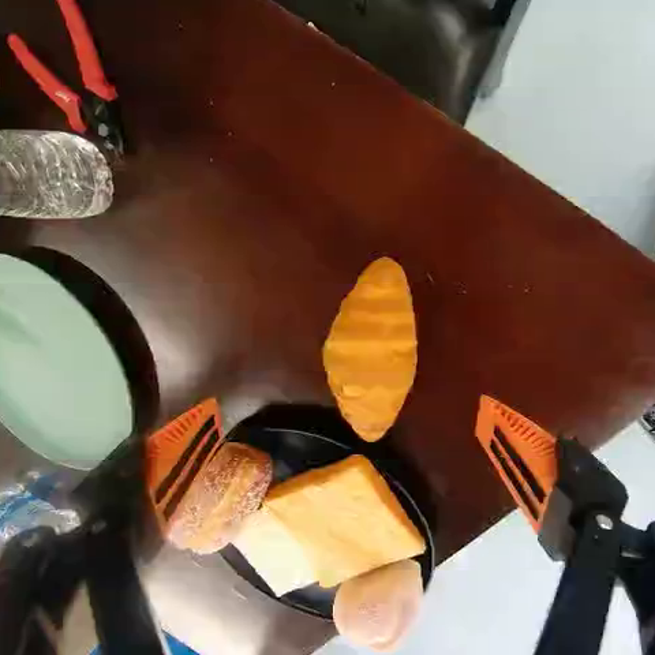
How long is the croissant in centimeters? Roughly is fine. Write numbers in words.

thirteen centimetres

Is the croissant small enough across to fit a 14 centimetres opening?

yes

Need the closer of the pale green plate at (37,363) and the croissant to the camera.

the croissant

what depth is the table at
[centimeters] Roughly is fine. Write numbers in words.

twenty-three centimetres

